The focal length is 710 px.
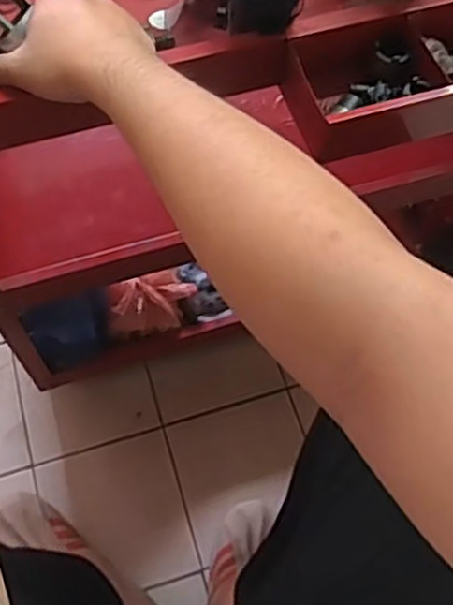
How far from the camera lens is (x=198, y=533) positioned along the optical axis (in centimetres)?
109.8

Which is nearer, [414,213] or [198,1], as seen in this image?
[198,1]

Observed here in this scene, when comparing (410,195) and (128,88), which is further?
(410,195)

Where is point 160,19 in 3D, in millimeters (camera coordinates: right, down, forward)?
(-58, -251, 601)

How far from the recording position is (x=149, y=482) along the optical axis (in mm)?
1129

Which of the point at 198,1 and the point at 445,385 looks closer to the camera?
the point at 445,385

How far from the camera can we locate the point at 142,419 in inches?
45.66

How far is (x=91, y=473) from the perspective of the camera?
1.129 meters

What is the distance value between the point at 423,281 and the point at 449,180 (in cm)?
100.3

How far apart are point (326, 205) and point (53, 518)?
85.0 centimetres

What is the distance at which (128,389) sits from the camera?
3.844 ft

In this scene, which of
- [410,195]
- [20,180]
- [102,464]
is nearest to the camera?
[20,180]

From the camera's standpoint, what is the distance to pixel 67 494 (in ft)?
3.650

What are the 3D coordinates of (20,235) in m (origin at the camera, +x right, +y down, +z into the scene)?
(-0.255, -0.082, 0.861)

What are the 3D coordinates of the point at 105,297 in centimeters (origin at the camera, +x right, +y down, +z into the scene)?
(-17.7, -0.9, 103.7)

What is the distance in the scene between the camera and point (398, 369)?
27.7 centimetres

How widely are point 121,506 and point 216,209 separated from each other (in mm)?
860

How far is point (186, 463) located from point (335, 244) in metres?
0.884

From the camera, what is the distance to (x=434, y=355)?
268 mm

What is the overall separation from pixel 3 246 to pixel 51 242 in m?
0.061

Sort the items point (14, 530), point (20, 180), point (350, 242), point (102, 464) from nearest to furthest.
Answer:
point (350, 242)
point (20, 180)
point (14, 530)
point (102, 464)

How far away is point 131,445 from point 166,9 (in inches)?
28.70

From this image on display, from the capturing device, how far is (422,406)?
26.9cm
